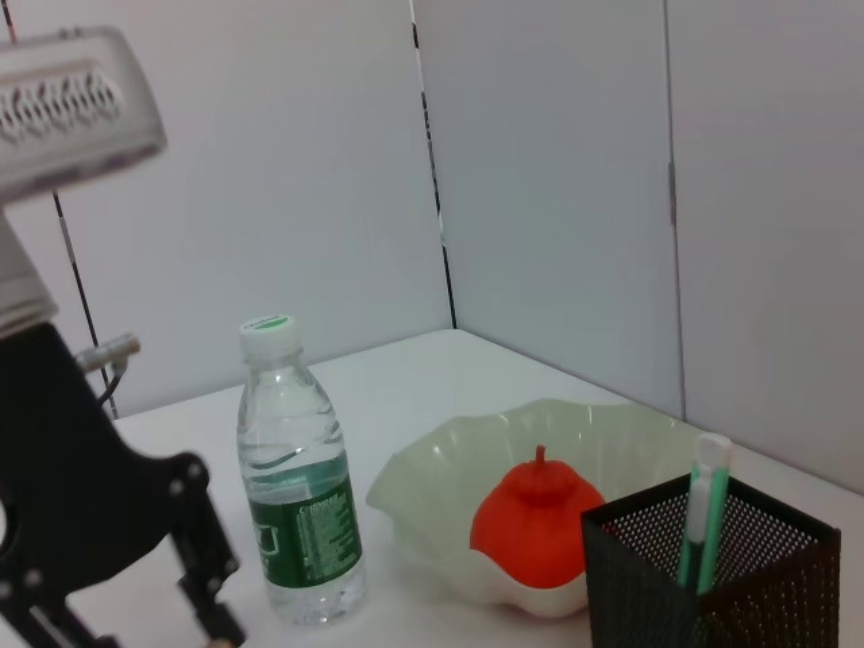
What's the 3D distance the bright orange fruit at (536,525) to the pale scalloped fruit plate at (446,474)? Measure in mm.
~129 mm.
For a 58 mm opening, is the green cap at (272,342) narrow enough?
Yes.
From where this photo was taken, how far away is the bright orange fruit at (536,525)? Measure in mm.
~451 mm.
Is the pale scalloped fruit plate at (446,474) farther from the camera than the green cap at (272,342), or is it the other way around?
The pale scalloped fruit plate.
